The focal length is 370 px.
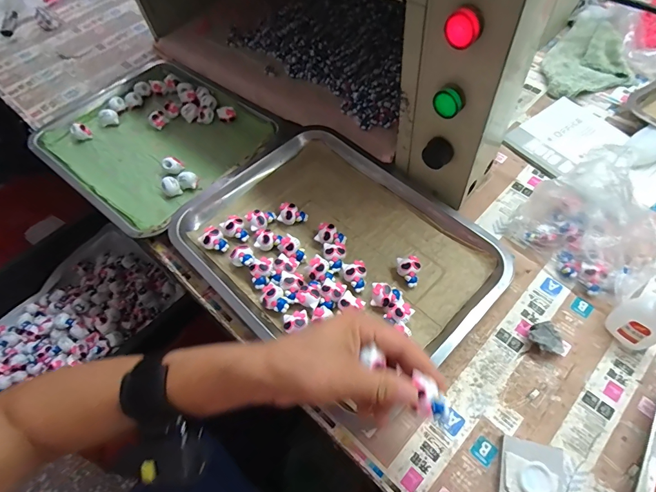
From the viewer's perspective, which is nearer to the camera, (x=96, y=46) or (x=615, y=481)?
(x=615, y=481)

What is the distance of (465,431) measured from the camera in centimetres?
32.1

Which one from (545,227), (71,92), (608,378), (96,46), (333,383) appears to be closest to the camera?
(333,383)

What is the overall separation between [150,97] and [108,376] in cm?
51.9

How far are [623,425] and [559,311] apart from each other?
0.385 feet

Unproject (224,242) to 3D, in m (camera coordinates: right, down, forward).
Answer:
(-0.121, -0.003, 0.450)

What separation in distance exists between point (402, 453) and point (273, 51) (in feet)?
2.088

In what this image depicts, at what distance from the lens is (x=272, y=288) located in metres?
0.397

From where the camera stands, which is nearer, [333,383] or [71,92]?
[333,383]

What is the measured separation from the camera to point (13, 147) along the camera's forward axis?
0.911m

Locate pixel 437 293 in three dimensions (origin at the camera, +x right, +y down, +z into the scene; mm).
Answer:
(122, 53, 398)

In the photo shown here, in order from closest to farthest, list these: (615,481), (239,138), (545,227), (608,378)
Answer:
(615,481), (608,378), (545,227), (239,138)

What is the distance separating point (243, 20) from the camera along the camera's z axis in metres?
0.819

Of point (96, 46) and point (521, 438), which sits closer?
point (521, 438)

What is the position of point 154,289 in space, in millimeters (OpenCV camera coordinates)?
(-314, 81, 697)

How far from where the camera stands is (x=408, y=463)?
1.024 ft

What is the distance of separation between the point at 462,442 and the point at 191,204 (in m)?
0.408

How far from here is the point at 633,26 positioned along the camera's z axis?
0.563m

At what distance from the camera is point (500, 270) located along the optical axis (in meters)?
0.388

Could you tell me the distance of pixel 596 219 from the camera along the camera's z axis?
14.74 inches

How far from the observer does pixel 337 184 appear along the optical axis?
0.493 m

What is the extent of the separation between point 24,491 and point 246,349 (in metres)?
1.149

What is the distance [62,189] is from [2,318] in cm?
48.7
